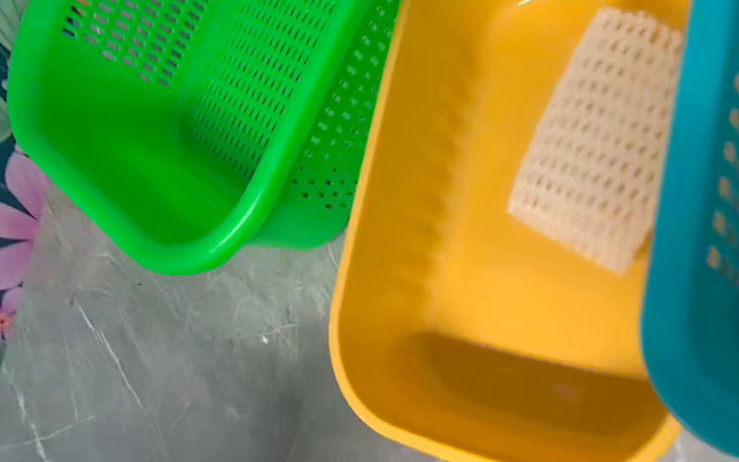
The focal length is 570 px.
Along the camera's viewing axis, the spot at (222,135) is 458mm out.
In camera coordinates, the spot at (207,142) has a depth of 467mm.
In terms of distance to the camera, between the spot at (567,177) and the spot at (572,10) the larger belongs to the spot at (572,10).
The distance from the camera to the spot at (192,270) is 290mm.
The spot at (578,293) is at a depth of 269mm.
